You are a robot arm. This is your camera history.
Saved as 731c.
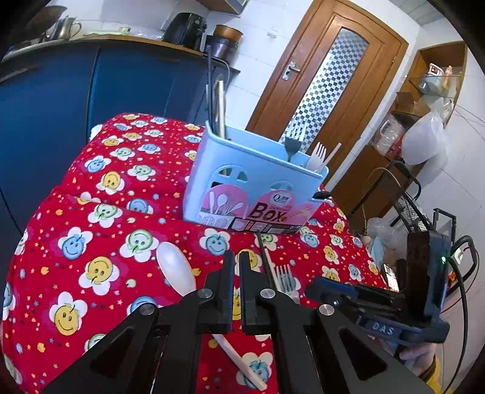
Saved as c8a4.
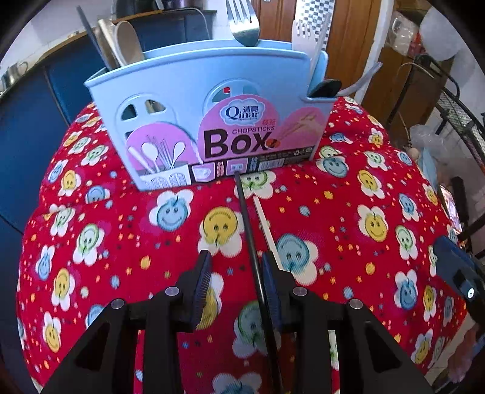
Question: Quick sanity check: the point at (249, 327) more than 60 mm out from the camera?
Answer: Yes.

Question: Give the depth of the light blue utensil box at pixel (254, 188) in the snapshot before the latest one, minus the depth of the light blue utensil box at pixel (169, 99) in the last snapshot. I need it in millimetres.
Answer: 109 mm.

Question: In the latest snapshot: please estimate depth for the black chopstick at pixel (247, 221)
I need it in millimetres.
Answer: 137 mm.

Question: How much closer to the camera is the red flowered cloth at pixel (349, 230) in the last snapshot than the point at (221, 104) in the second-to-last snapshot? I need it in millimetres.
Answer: 49 mm.

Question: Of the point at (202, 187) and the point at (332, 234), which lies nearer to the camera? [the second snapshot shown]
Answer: The point at (332, 234).

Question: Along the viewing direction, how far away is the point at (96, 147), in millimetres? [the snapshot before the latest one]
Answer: 231 mm.

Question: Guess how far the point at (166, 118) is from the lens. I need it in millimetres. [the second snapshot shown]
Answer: 103 mm.

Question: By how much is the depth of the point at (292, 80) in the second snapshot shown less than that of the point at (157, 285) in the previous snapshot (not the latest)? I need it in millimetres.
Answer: 50 mm.

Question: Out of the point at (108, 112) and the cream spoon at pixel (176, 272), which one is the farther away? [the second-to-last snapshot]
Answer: The point at (108, 112).

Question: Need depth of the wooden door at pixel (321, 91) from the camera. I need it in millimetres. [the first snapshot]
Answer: 1170 mm.

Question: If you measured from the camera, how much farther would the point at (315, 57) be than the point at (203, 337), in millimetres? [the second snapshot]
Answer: 27 mm.

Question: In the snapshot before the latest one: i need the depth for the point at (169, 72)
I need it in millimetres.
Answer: 663 mm.

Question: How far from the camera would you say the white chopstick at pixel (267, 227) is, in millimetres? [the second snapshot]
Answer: 136 mm.

